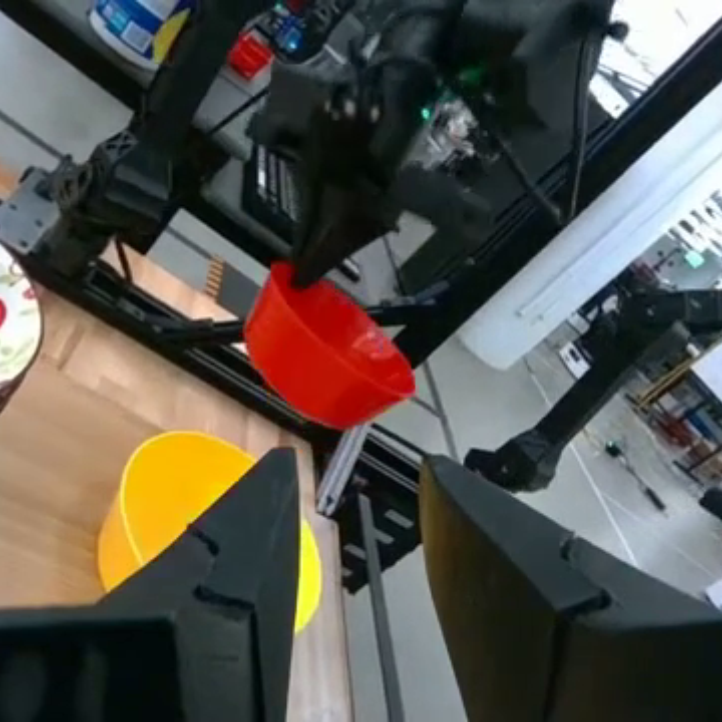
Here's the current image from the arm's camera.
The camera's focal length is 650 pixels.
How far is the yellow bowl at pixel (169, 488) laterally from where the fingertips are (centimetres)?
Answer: left 8.7 cm
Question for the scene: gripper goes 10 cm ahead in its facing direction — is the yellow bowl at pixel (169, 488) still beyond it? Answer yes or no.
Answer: yes
